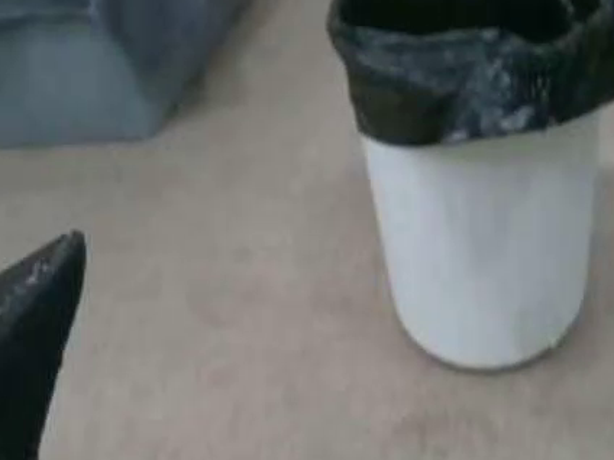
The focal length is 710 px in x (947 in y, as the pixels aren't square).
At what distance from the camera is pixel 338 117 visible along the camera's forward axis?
3.359 ft

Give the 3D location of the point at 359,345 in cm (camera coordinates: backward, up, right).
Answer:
(-71.7, -8.8, 5.3)

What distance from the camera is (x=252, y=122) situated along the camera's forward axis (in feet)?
3.513

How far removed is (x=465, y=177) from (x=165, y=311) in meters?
0.400

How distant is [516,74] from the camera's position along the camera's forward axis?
0.497m

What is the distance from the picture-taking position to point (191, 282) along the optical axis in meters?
0.848

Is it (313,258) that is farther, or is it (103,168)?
(103,168)

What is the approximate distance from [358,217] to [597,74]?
0.379m

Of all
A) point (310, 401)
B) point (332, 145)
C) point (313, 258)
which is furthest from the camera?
point (332, 145)

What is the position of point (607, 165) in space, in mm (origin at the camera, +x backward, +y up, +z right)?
(-819, 55, 345)

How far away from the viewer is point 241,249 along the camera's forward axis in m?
0.868

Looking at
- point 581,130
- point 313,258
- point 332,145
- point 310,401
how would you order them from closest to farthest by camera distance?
point 581,130, point 310,401, point 313,258, point 332,145

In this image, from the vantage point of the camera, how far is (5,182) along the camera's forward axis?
1.112 metres

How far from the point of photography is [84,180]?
3.490 ft

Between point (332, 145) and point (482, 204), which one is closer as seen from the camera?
point (482, 204)

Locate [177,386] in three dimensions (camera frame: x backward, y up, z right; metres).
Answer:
(-0.732, -0.123, -0.135)

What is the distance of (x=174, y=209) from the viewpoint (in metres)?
0.959

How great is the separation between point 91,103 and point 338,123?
388mm

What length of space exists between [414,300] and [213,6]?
69.9cm

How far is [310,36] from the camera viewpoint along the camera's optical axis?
1.227 metres

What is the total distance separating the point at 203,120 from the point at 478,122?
672 mm

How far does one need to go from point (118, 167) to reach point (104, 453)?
455mm
